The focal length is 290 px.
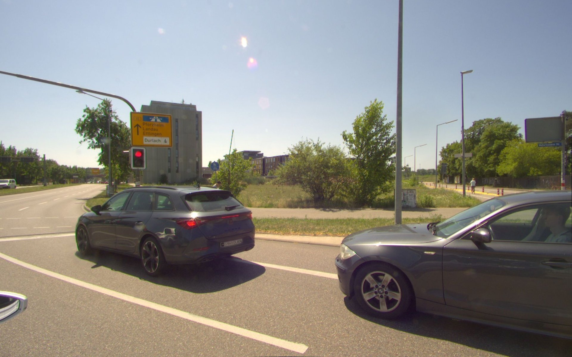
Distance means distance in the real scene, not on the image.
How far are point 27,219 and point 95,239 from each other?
10.5m

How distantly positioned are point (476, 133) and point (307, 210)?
69.9 metres

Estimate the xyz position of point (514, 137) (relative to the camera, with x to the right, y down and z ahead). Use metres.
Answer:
(42.41, -8.25, 54.43)

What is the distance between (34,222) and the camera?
12.2 metres

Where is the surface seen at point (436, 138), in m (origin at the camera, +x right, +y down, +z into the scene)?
(19.32, -5.67, 37.63)

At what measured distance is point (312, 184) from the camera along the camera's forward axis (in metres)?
17.1

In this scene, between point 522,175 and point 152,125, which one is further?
point 522,175

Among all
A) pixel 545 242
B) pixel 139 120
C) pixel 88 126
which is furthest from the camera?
pixel 88 126

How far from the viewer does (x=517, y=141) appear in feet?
168

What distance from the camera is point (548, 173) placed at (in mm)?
46716

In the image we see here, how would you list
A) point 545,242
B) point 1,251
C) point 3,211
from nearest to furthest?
1. point 545,242
2. point 1,251
3. point 3,211

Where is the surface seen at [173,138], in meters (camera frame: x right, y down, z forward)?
(-5.41, -2.10, 14.01)

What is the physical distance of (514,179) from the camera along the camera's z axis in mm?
52808

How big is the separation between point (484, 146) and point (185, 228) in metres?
67.9

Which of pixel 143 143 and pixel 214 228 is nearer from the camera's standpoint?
pixel 214 228

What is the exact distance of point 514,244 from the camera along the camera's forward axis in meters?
3.88

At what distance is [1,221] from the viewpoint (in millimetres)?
12172

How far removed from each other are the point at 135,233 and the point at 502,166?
6345 cm

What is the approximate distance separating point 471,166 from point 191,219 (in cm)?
7556

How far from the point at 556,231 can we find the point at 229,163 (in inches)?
739

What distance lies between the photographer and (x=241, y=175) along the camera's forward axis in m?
21.4

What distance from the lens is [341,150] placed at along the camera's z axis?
17.4 metres

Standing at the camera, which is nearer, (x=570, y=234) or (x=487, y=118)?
(x=570, y=234)
